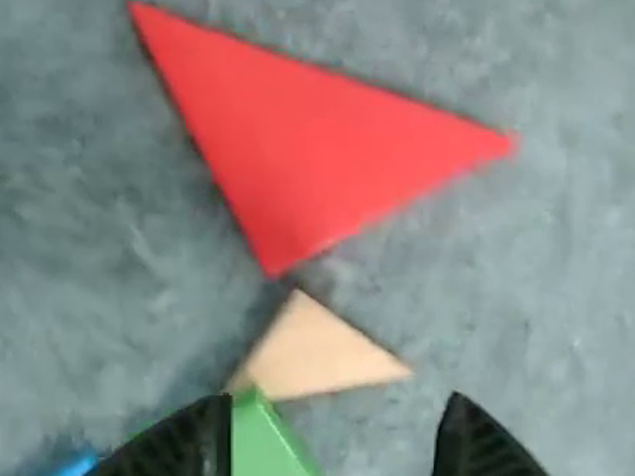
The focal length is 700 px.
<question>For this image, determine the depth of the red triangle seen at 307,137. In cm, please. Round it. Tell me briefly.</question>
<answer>The red triangle seen at 307,137 sits about 16cm away.</answer>
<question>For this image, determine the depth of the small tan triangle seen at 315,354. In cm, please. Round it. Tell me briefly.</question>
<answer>The small tan triangle seen at 315,354 sits about 16cm away.</answer>
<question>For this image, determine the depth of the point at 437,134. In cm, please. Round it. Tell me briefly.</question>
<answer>The point at 437,134 sits about 17cm away.</answer>
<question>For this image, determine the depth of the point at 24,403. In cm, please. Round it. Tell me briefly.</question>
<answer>The point at 24,403 sits about 16cm away.</answer>
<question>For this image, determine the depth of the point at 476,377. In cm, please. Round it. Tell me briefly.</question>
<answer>The point at 476,377 sits about 18cm away.</answer>
